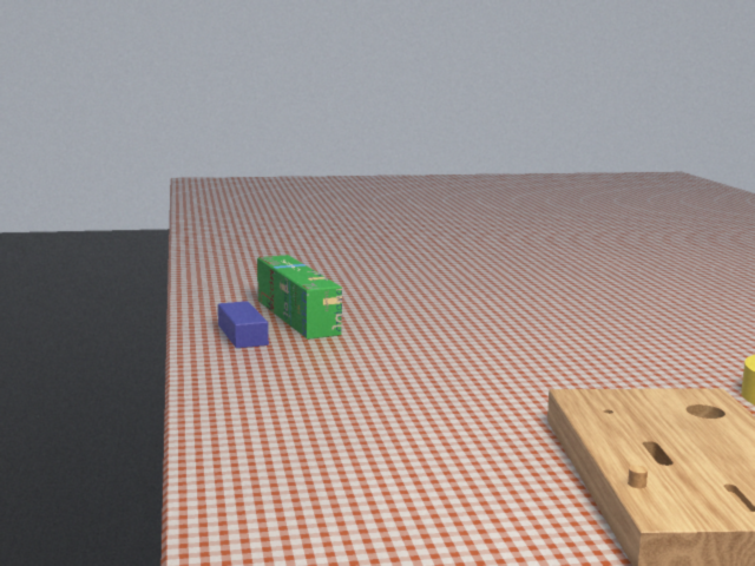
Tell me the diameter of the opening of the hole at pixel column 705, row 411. around 19 millimeters
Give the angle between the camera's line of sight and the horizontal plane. around 14 deg
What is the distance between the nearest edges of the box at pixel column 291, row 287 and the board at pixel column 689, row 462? around 184 millimeters
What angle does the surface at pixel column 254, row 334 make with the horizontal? around 90 deg
